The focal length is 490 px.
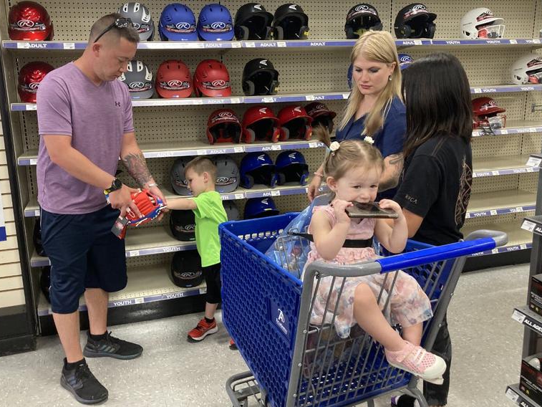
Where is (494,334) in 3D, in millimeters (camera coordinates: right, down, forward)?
(1545, 905, 3412)

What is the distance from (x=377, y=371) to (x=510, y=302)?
2755 millimetres

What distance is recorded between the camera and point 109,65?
2343mm

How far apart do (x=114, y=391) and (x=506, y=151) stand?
170 inches

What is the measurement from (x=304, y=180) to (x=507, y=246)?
2.03 metres

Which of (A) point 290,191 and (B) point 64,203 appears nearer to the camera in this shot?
(B) point 64,203

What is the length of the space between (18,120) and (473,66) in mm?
4035

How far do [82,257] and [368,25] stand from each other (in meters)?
2.73

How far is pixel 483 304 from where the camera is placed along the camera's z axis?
3868mm

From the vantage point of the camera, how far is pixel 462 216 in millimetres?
2136

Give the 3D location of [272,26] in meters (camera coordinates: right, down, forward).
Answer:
(0.01, -1.32, 3.64)

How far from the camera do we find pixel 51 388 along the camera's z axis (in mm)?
2811

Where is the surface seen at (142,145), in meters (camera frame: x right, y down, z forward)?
(-0.96, -0.43, 3.62)

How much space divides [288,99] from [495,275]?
2.52 m

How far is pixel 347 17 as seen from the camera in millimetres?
3834

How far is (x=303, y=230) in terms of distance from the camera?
187 centimetres

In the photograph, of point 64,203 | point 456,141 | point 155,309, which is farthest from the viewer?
point 155,309

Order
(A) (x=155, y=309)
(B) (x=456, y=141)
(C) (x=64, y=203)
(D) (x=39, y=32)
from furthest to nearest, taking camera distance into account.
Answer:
(A) (x=155, y=309)
(D) (x=39, y=32)
(C) (x=64, y=203)
(B) (x=456, y=141)

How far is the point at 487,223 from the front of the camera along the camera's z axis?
200 inches

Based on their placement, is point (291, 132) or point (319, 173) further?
point (291, 132)

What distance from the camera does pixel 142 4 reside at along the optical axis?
3.46 metres

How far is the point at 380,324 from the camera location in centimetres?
145
